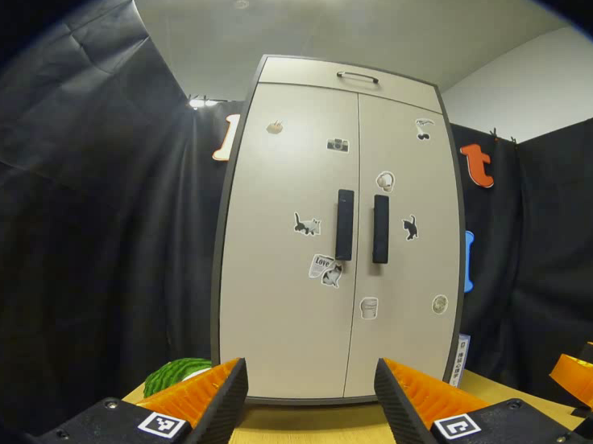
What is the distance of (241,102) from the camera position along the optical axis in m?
1.199

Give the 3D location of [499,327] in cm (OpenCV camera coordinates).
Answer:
(103.4, 58.3, 91.9)

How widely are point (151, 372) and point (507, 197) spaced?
1865mm

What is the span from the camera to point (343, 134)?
498mm

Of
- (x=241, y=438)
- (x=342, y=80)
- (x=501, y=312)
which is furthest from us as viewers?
(x=501, y=312)

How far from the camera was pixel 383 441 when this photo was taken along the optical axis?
1.004 ft

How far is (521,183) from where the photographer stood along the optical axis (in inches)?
39.60

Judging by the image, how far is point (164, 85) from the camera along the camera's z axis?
0.795 metres

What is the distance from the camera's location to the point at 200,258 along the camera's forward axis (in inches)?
40.34

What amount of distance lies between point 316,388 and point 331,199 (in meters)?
0.388

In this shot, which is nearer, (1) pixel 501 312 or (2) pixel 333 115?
(2) pixel 333 115

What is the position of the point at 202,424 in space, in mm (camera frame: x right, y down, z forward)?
(-38, 82, 62)

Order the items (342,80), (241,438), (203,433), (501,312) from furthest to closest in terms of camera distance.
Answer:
(501,312) > (342,80) > (241,438) > (203,433)

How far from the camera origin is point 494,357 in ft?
2.909

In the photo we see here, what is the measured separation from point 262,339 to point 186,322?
734 millimetres

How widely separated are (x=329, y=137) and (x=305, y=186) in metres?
0.133

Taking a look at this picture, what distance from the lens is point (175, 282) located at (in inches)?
37.09

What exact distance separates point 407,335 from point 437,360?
112 millimetres

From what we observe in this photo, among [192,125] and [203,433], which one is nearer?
[203,433]

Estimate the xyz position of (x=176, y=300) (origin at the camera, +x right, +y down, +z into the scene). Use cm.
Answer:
(-49.2, 34.2, 92.9)

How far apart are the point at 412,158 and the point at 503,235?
0.928 metres

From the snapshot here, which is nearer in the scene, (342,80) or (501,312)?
(342,80)

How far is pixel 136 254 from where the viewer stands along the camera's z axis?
0.786 meters
